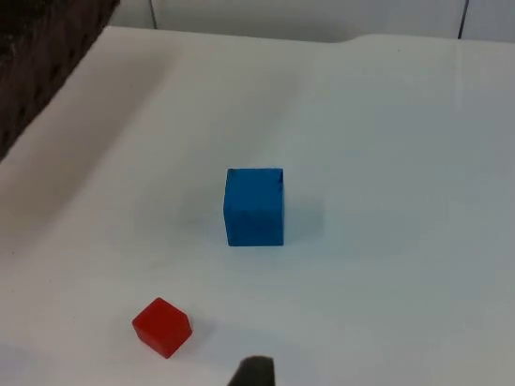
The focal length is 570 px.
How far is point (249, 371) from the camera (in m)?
0.108
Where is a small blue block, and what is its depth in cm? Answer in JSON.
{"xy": [253, 205], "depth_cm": 47.1}
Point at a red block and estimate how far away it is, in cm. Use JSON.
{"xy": [161, 325], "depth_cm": 42.7}
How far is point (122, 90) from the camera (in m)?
0.662
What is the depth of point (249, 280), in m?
0.485
